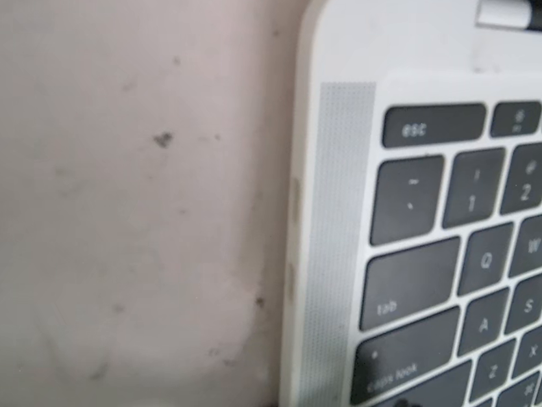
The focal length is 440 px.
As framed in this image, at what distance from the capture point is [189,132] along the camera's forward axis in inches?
2.59

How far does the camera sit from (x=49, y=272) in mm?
66

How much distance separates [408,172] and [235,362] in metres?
0.045

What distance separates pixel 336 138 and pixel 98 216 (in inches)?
1.40

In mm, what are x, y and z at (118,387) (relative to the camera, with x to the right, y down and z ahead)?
(-24, 27, 76)

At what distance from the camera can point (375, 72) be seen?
0.213 ft

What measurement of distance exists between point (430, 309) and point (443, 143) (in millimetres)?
36

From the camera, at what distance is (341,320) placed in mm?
81

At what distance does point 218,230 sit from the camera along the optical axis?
0.073m

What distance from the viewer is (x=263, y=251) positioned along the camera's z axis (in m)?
0.077

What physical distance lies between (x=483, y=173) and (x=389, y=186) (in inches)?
1.00

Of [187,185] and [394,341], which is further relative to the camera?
[394,341]

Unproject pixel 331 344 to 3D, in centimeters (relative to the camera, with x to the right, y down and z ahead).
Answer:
(1.2, 2.4, 8.2)

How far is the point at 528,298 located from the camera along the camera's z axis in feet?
0.364

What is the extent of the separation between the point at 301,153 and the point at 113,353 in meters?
0.041

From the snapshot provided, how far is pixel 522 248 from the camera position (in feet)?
0.332

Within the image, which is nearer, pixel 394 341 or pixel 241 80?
pixel 241 80

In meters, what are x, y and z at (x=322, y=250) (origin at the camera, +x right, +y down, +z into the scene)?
(0.009, 0.007, 0.073)

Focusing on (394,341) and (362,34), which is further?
(394,341)

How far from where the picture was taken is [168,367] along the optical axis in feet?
0.257

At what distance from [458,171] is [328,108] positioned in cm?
3.4
